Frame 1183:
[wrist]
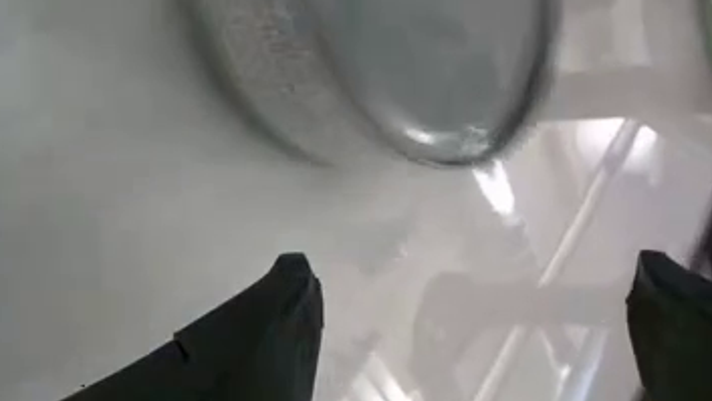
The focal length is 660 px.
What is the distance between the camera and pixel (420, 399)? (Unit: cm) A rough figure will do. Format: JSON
{"answer_cm": 17}

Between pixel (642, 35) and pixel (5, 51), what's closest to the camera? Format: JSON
{"answer": "pixel (5, 51)"}

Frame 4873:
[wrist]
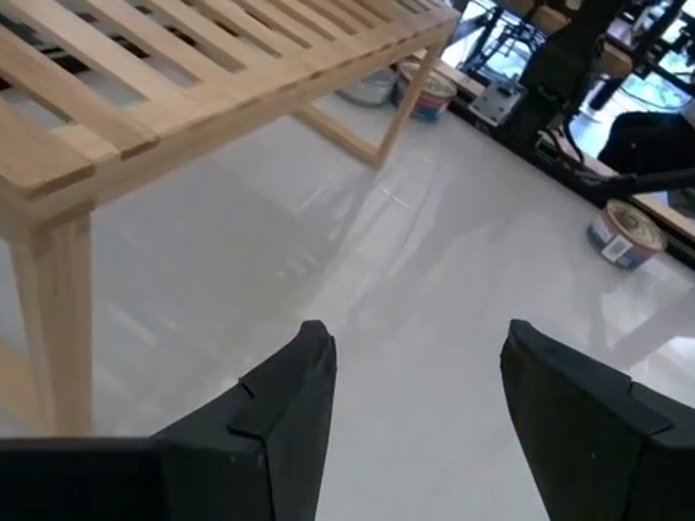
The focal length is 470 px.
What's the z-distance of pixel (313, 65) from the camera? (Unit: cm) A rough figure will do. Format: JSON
{"answer_cm": 19}

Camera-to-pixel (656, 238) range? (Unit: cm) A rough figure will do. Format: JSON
{"answer_cm": 55}

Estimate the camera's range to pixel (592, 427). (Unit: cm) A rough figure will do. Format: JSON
{"answer_cm": 7}

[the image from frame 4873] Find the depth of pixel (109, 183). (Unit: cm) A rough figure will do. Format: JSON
{"answer_cm": 10}

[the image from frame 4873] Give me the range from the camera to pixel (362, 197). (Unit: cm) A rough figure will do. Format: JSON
{"answer_cm": 47}

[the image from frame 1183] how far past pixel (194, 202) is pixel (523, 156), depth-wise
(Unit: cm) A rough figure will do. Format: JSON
{"answer_cm": 8}

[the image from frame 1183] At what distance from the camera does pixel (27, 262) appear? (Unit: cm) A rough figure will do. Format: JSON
{"answer_cm": 10}

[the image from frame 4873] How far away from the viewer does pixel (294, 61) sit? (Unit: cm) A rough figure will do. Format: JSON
{"answer_cm": 18}

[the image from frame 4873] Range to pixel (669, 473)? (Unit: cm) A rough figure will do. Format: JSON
{"answer_cm": 5}

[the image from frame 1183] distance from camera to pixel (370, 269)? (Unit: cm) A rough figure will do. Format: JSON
{"answer_cm": 16}

